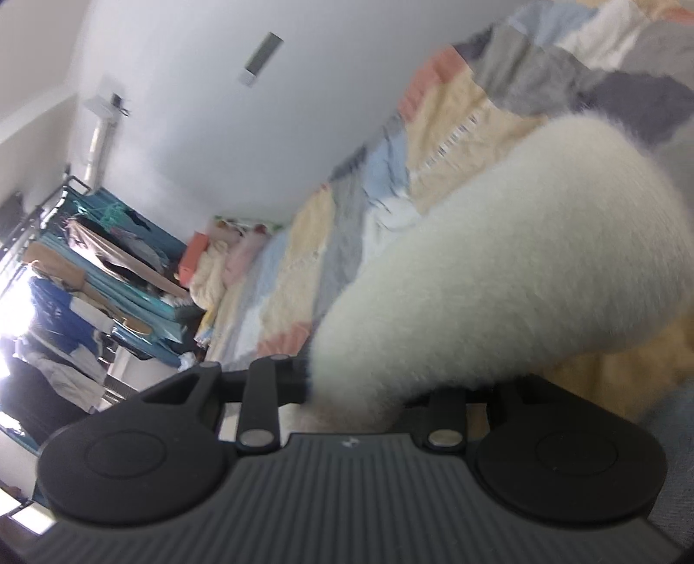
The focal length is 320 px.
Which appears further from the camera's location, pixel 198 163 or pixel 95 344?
pixel 198 163

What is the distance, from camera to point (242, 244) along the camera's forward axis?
6.996ft

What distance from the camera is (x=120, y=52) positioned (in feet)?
4.172

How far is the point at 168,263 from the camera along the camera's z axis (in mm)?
2157

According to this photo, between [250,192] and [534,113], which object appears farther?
[250,192]

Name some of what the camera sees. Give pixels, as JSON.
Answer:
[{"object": "white fleece garment", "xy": [499, 269]}]

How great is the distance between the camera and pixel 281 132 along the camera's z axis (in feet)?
5.845

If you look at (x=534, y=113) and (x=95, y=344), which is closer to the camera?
(x=534, y=113)

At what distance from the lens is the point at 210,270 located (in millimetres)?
2111

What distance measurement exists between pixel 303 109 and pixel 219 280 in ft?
4.028

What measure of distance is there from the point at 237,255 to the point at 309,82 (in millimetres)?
1190

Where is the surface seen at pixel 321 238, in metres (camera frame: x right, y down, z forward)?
(-0.080, -0.083, 0.835)

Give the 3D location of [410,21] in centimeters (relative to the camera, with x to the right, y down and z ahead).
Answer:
(30.2, -129.2, 127.8)

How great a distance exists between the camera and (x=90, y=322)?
1178 millimetres

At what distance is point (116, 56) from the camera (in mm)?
1284

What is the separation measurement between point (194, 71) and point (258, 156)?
0.711 meters

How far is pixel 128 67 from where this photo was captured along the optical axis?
136.0cm

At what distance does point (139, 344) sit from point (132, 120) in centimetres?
149.4
